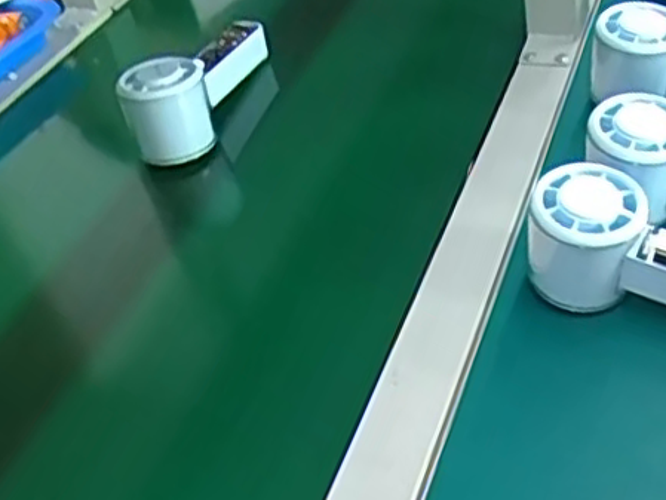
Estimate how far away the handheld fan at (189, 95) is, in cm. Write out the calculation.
Edge pixels: (122, 114), (268, 51)
Actual size ≈ 11.8 cm
Size in the image = √((268 − 122)² + (114 − 51)²) = 159 px
Focal length ≈ 890 px
Distance from the camera = focal length × actual size / size in the image = 890 × 11.8 / 159 = 66.1 cm
